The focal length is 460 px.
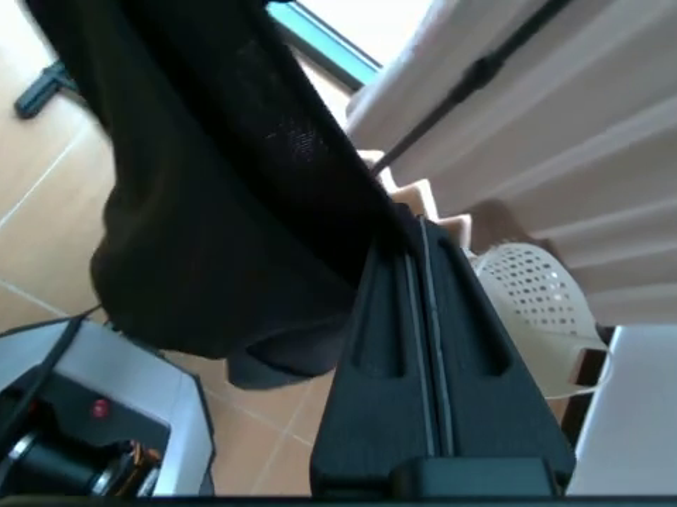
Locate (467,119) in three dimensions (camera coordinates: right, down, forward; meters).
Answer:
(0.290, -0.300, 0.994)

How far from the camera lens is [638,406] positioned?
1.285 meters

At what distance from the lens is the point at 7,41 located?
1189 millimetres

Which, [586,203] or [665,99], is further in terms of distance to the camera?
[586,203]

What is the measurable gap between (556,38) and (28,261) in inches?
47.95

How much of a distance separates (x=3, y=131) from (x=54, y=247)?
0.993ft

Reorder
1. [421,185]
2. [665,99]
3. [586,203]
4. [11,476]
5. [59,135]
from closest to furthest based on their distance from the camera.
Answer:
[665,99], [11,476], [586,203], [59,135], [421,185]

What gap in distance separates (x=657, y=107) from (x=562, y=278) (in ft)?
1.959

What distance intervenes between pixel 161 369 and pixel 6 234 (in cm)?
53.6

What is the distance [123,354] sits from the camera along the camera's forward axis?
0.917 m

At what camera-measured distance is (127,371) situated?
91.5cm

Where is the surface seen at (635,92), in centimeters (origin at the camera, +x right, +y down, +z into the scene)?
(52.1, -28.4, 75.1)

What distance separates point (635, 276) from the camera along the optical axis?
121.2 centimetres

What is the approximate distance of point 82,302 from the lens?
114.0 centimetres

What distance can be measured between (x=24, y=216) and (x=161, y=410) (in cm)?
60.0

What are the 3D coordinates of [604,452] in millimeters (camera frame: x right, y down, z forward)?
(806, 606, 1303)

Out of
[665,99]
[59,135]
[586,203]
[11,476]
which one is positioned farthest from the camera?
[59,135]

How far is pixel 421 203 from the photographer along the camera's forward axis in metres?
1.393

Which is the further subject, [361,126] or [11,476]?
[361,126]

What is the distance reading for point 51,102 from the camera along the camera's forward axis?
3.929ft

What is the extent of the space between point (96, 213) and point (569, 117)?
111.7 cm

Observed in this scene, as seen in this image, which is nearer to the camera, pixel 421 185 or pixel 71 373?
pixel 71 373

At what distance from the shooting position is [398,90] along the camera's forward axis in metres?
1.030
